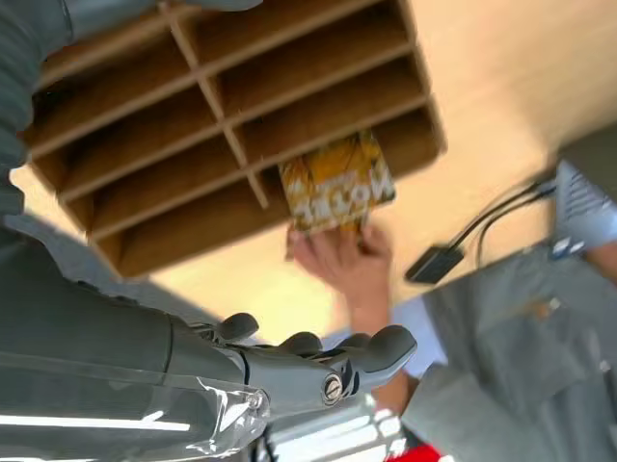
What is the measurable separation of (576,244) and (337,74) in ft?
1.80

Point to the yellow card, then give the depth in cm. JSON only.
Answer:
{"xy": [337, 182], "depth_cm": 22.7}

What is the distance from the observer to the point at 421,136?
0.771 feet

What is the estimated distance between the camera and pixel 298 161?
0.24m

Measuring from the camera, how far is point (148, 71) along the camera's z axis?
0.21m

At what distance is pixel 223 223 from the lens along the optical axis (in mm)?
248

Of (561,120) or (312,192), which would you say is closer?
(312,192)

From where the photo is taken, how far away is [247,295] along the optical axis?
1.723 feet

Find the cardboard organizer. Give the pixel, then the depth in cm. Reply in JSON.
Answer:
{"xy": [231, 115], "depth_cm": 21.2}

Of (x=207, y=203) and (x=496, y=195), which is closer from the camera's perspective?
(x=207, y=203)

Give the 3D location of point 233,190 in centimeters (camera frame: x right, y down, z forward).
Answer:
(-4.7, -2.6, 26.0)

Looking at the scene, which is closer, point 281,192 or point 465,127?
point 281,192

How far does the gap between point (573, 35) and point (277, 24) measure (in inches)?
11.11

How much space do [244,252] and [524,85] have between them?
31.6 cm

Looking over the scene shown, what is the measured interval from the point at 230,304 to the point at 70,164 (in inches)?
13.07

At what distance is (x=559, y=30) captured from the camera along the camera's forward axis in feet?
1.11

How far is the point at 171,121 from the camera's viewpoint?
0.23 m

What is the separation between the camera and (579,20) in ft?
1.10

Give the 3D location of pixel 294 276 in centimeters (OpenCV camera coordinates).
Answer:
(-1.8, 5.7, 51.4)
